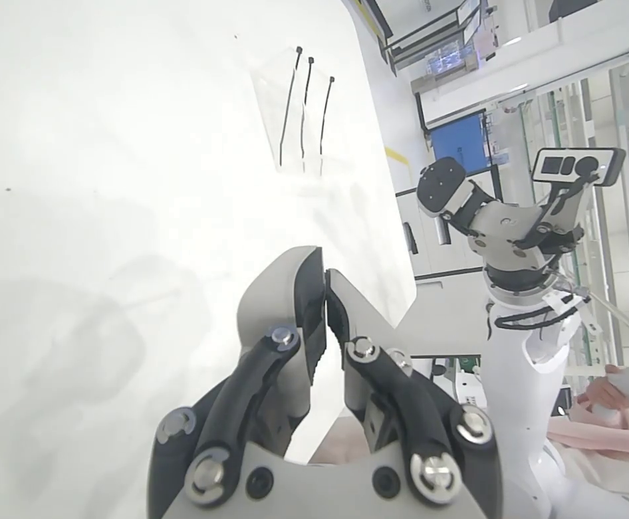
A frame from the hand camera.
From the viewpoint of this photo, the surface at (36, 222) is 12.2 centimetres away.
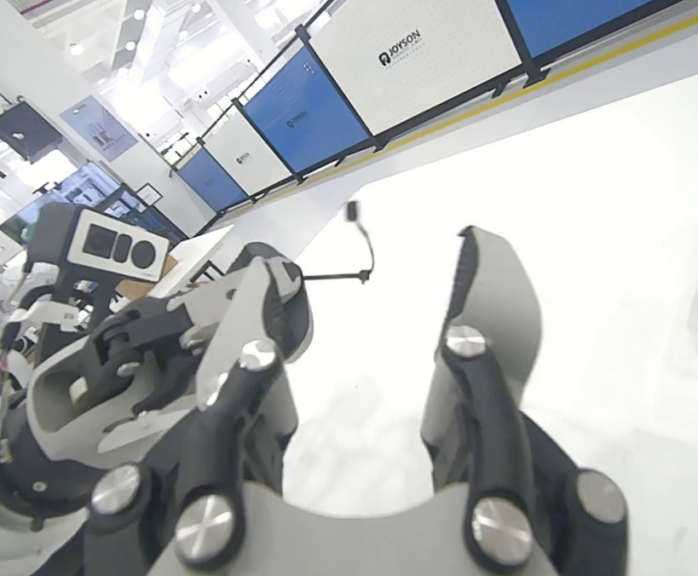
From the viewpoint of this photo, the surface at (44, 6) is 390.6 centimetres away.
